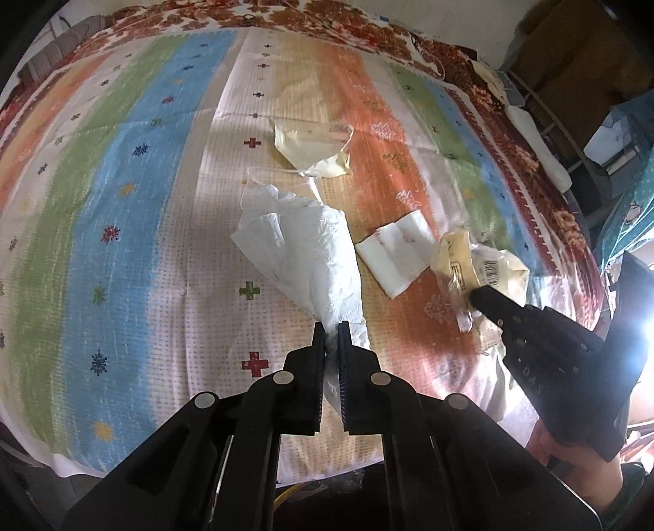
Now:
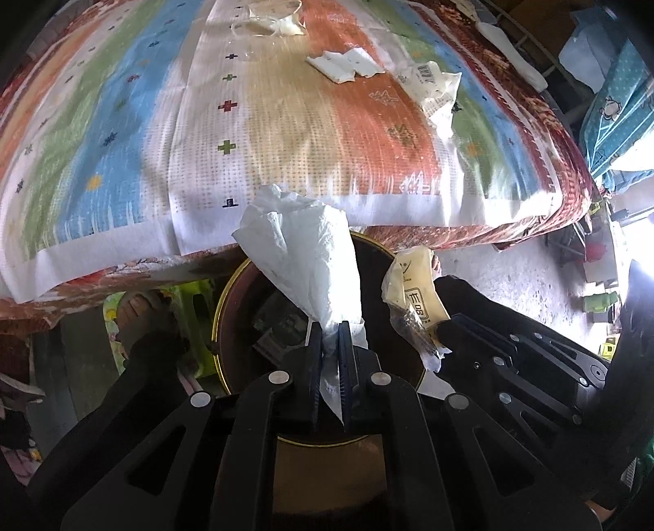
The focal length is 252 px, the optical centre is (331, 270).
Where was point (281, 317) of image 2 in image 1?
hidden
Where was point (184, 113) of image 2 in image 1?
[194, 362]
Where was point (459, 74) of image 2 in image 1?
[525, 272]
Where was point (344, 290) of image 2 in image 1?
moved
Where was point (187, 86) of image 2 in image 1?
[189, 296]
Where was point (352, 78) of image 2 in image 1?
[407, 286]
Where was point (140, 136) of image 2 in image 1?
[142, 387]
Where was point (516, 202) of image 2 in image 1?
hidden
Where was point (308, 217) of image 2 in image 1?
moved
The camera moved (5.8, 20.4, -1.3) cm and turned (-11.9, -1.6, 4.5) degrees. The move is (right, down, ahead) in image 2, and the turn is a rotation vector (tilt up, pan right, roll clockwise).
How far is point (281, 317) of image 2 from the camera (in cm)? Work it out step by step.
In image 1: hidden, so can't triangulate
Estimated depth ≈ 42.3 cm
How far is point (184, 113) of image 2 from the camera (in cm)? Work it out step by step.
In image 1: (194, 362)
Lens distortion: too large to triangulate
Estimated depth ≈ 18.8 cm
